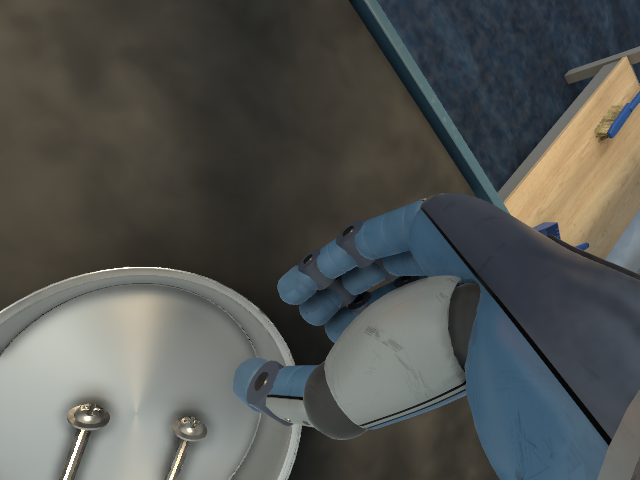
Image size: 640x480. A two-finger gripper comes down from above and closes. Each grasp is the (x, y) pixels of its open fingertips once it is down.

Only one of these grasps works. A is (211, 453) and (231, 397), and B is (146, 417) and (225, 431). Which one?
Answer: B

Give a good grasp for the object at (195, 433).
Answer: [[179, 451], [197, 392]]

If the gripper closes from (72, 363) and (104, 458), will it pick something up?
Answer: No

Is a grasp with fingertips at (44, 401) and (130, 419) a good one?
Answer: Yes

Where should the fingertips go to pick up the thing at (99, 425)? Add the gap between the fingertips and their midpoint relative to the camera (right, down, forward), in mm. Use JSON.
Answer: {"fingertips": [[78, 440], [101, 376]], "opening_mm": 30, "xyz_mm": [-104, 76, 183]}

